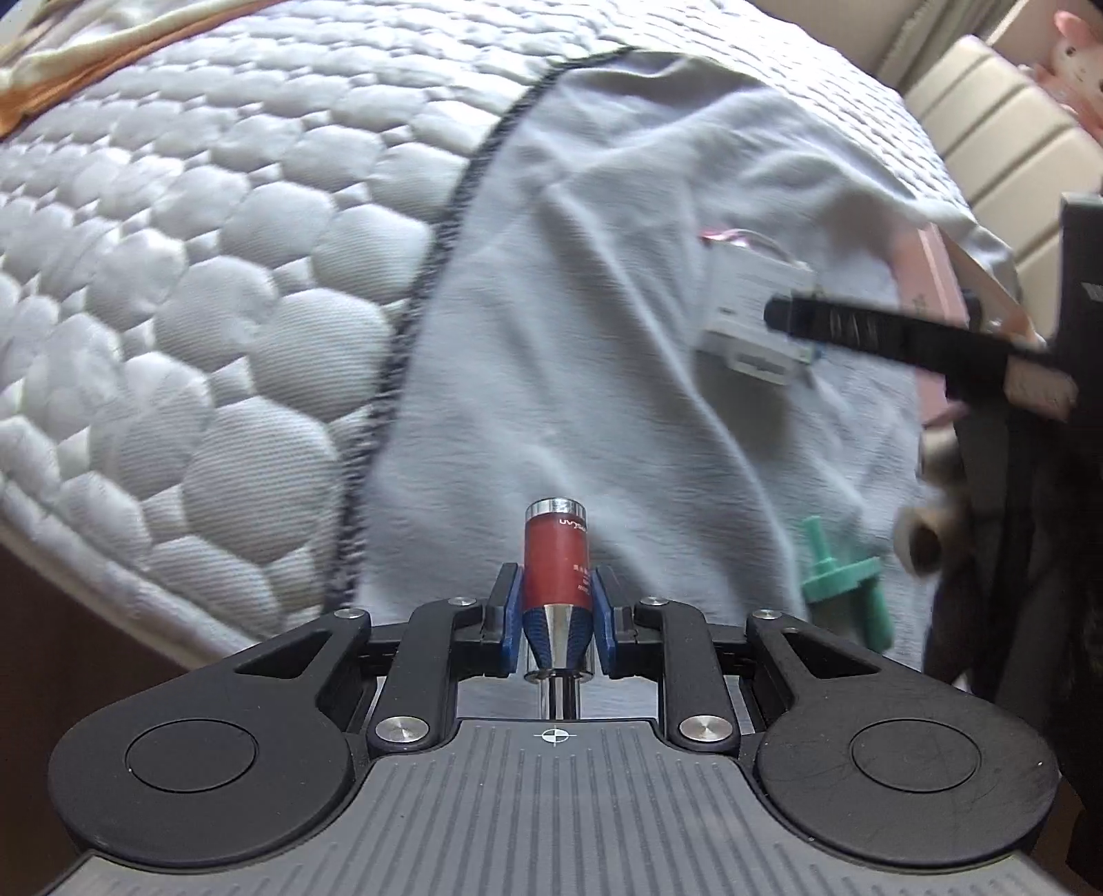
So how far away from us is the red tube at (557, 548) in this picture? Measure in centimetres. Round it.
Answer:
In this image, the depth of the red tube at (557, 548) is roughly 14 centimetres.
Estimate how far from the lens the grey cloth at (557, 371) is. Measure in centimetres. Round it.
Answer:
The estimated depth of the grey cloth at (557, 371) from the camera is 25 centimetres.
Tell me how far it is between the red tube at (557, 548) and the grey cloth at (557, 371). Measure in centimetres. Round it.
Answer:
The segment joining the red tube at (557, 548) and the grey cloth at (557, 371) has a length of 13 centimetres.
